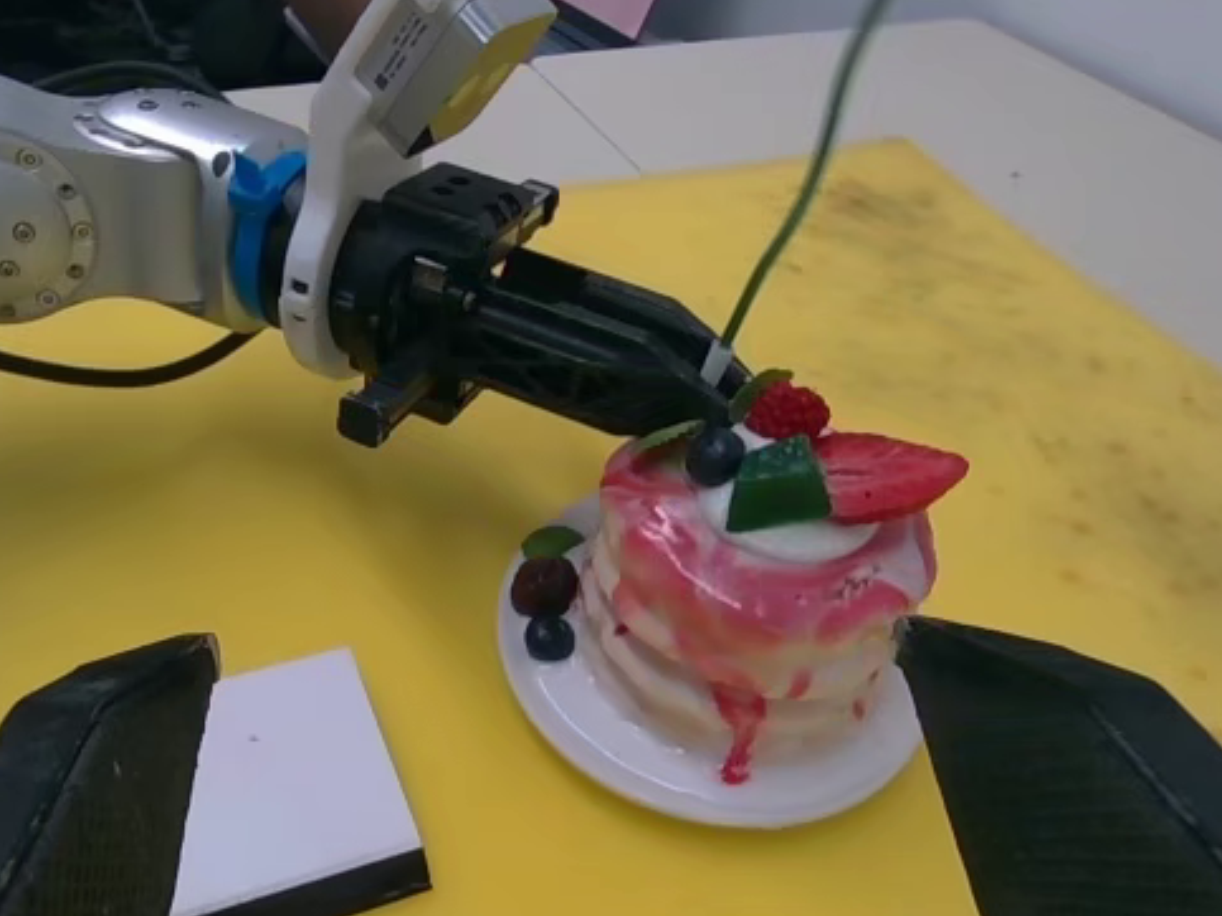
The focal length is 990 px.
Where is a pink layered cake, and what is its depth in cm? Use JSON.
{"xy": [762, 547], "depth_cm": 22.1}
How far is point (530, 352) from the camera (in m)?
0.259
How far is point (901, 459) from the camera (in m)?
0.226
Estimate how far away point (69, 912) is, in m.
0.066
